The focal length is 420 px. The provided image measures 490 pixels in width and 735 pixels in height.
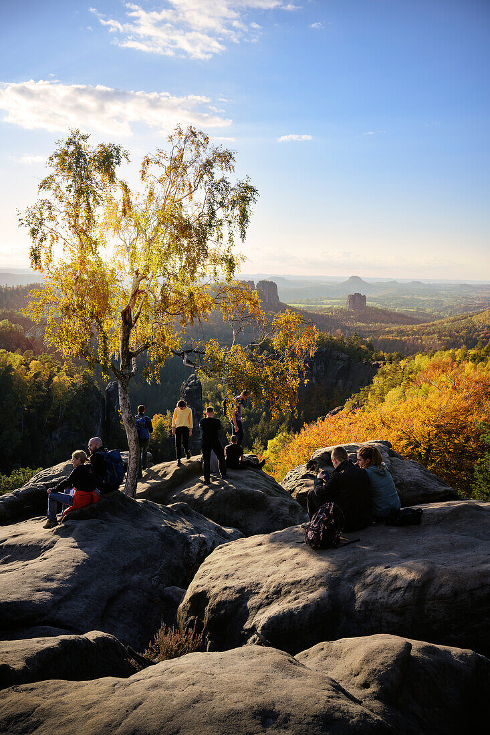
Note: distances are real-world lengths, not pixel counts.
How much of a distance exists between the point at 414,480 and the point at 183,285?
37.1ft

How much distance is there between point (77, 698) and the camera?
410 centimetres

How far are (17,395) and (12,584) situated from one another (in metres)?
71.9

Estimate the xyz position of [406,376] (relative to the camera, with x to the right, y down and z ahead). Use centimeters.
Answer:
(2970, 166, 7650)

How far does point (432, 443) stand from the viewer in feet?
103

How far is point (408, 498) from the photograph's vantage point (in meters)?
13.5

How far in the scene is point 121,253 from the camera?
1795 cm

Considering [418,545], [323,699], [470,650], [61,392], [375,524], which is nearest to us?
[323,699]

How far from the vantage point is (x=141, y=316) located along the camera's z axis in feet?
59.1

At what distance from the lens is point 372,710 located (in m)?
4.02

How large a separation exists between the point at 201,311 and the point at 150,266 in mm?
2815

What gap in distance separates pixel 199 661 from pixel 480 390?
4247cm

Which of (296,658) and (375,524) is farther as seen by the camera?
(375,524)

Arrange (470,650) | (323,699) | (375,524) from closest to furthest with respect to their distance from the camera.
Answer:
(323,699) < (470,650) < (375,524)

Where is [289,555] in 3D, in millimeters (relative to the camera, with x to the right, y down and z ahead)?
(814, 3419, 7570)

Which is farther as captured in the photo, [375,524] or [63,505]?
[63,505]

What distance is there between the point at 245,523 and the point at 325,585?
7.69 metres

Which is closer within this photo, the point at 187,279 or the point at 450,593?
the point at 450,593

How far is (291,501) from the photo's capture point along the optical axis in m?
14.6

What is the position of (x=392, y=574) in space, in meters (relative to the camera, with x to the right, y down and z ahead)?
(2.13, 3.00, 6.04)

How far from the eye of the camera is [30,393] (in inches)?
2862

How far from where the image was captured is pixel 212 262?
1802 centimetres

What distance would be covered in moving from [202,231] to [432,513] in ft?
44.4
